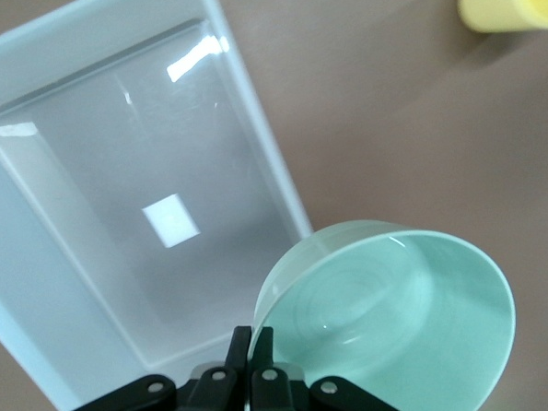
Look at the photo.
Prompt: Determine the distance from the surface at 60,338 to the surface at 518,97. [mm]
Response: My estimate is 467 mm.

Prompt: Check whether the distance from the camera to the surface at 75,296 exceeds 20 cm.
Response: Yes

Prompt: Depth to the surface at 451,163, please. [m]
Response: Looks like 0.351 m.

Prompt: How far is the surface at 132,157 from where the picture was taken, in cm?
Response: 32.6 cm.

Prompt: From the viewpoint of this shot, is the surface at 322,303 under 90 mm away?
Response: No

